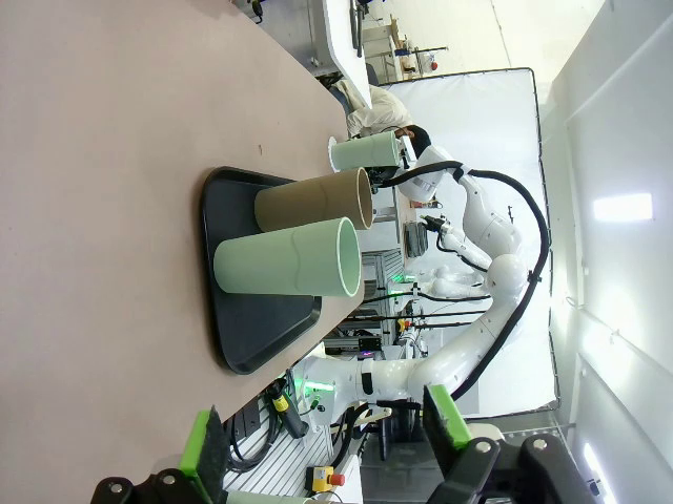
**Across, is the mint cup @ (311, 259) bigger than 3.3 cm?**
yep

**Work out how long the mint cup @ (311, 259) is. Report lengths in centimeters. No need to be exact.**
17

**Tell me how far into the scene the mint cup @ (311, 259) sits, measured from the camera. Report lengths in centimeters. No need to be exact.**
38

